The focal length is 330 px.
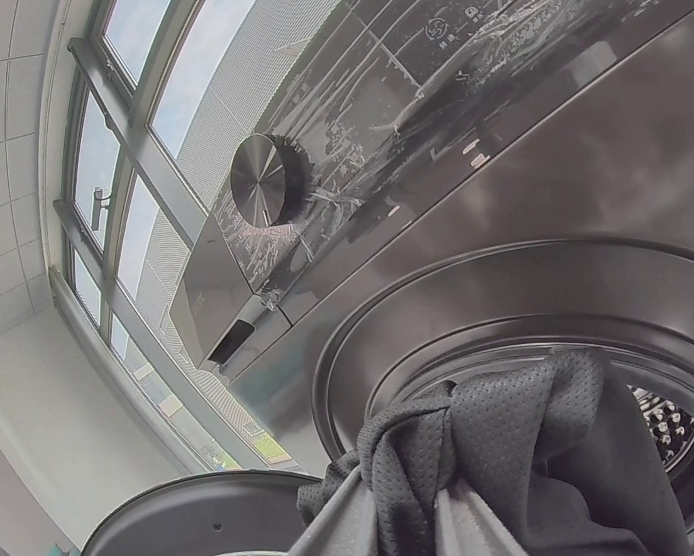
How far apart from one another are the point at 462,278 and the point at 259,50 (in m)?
1.312

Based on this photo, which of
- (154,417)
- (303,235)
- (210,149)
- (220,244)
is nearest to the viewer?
(303,235)

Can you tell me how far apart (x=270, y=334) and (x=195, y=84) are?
1.491 m

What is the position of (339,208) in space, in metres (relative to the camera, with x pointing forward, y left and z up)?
(0.186, 0.005, 0.040)

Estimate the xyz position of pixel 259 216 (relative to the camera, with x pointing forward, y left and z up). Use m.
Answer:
(0.207, 0.056, 0.039)

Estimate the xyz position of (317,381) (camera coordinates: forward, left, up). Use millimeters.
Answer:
(285, 28, -92)

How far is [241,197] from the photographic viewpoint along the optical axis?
21.5 centimetres

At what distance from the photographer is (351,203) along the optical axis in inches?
7.17

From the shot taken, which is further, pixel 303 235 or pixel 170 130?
pixel 170 130

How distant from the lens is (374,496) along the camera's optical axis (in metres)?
0.065

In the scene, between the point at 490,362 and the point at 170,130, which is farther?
the point at 170,130

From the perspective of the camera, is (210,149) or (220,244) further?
(210,149)

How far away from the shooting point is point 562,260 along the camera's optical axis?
0.142 m

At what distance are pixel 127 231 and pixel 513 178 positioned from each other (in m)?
2.496

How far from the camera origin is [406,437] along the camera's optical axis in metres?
0.069

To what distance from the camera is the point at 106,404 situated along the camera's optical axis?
2971 millimetres

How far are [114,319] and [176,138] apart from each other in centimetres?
221.7

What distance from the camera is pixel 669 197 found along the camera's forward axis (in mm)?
99

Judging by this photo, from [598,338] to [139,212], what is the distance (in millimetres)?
2265

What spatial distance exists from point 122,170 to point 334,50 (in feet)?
6.921

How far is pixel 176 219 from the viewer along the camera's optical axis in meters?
1.399

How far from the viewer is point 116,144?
1.648m

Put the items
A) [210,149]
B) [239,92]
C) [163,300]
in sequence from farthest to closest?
[163,300] > [210,149] > [239,92]
